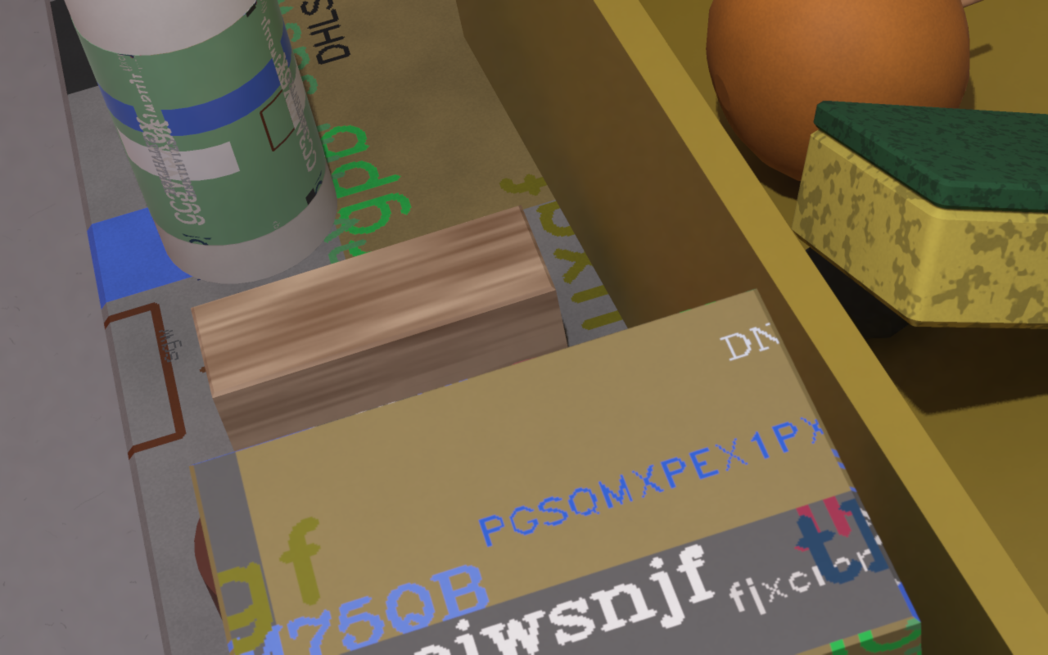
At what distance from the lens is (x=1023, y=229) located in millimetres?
441

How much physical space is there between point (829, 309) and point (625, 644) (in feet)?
0.332

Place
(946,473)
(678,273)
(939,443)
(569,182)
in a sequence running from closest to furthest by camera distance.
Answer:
(946,473) < (678,273) < (939,443) < (569,182)

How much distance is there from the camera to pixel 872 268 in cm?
45.5

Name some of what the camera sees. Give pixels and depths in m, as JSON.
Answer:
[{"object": "block", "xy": [378, 327], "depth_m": 0.505}]

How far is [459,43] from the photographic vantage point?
61.1 centimetres

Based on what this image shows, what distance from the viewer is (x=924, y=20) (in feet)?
1.649

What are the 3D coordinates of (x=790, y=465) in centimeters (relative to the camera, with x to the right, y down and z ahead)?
(3.8, 1.9, 30.1)

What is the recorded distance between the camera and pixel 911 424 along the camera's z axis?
0.349 meters

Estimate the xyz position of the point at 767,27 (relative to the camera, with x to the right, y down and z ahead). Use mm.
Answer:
(58, -71, 505)

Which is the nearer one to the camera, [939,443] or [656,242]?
[656,242]

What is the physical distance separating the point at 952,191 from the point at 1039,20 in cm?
16.5

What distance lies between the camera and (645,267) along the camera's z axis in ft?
1.575

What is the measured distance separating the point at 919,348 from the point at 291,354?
149 mm

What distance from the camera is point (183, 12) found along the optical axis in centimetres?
49.3

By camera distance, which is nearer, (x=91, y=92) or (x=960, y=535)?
(x=960, y=535)

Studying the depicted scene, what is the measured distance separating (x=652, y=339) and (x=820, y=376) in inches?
2.23

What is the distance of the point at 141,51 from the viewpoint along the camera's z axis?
500 millimetres
